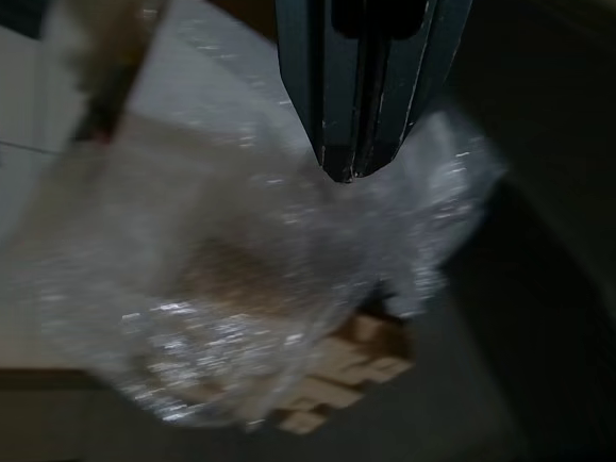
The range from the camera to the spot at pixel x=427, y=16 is 65 millimetres.
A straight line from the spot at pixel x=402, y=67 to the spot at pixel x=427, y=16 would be 9 millimetres long.
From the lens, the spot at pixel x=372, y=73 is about 74 millimetres away.
